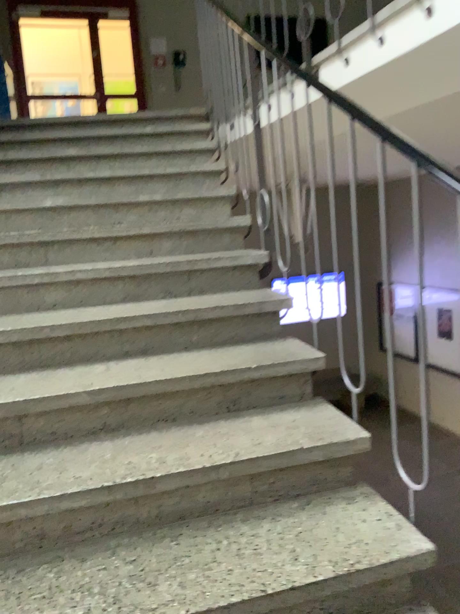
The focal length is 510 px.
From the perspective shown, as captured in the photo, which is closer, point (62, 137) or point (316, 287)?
point (316, 287)

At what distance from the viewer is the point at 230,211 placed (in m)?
2.64

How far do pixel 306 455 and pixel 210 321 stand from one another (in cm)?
69

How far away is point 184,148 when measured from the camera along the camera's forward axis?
3303 mm

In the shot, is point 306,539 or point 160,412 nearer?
point 306,539

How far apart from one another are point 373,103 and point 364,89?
15cm

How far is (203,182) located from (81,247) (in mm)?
885

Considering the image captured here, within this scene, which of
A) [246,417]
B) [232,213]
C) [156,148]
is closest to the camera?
[246,417]

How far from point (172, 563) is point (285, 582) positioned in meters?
0.27

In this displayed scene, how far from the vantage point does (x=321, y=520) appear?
4.28 feet

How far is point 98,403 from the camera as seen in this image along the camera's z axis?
1568 millimetres

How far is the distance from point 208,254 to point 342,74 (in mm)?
1256

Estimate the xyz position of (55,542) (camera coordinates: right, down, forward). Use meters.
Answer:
(-0.44, 0.61, 1.28)

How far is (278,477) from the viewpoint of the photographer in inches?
56.2

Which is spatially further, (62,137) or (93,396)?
(62,137)

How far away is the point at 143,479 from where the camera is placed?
1306 mm

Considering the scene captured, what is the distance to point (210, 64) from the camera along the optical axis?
337 cm

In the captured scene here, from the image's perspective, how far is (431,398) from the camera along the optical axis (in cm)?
118

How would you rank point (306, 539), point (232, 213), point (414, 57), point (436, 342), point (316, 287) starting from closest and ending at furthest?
point (436, 342)
point (306, 539)
point (316, 287)
point (414, 57)
point (232, 213)

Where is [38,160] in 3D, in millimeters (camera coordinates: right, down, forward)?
(-1153, -843, 3094)

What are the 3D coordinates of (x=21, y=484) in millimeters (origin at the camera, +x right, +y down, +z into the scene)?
(-522, 463, 1287)

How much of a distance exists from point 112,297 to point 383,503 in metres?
1.28

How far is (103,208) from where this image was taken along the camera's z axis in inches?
101
